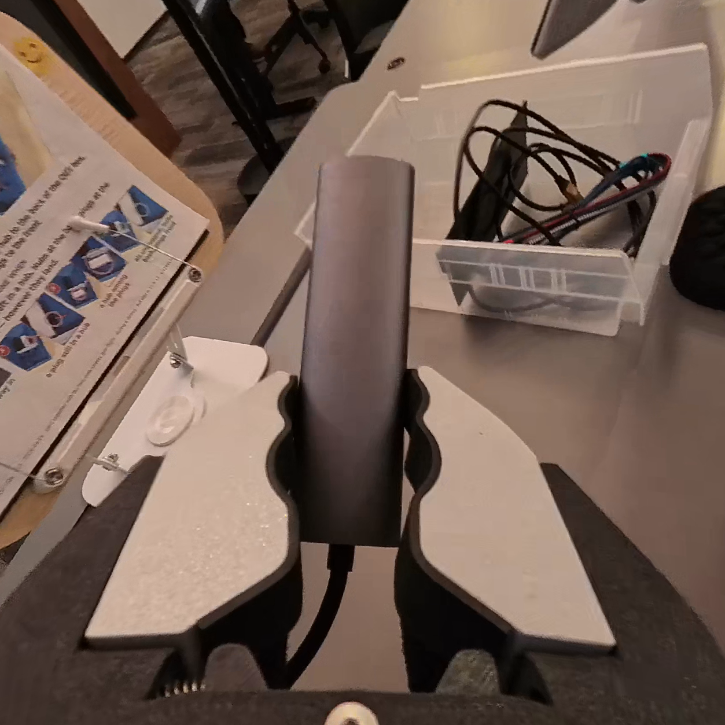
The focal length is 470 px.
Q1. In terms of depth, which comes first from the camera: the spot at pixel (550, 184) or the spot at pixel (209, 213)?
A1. the spot at pixel (209, 213)

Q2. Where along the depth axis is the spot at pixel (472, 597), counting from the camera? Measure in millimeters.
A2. roughly 64 mm

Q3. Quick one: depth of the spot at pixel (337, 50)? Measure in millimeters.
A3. roughly 2813 mm

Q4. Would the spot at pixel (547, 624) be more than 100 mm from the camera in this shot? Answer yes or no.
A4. no

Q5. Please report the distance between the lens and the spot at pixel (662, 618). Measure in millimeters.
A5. roughly 62 mm

